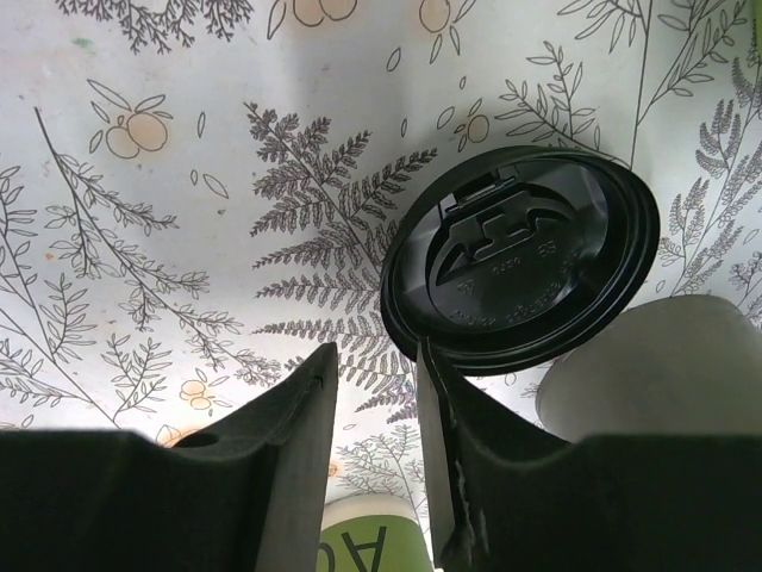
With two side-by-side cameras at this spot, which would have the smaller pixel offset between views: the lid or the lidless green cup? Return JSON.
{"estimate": "the lidless green cup"}
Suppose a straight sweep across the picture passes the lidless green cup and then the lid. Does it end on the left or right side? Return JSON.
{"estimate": "right"}
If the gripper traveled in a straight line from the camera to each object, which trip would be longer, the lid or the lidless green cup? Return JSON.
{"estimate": "the lidless green cup"}
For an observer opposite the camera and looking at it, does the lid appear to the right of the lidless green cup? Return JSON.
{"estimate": "no"}
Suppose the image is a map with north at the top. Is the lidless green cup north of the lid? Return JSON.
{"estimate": "no"}
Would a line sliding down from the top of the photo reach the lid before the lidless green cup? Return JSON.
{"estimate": "yes"}
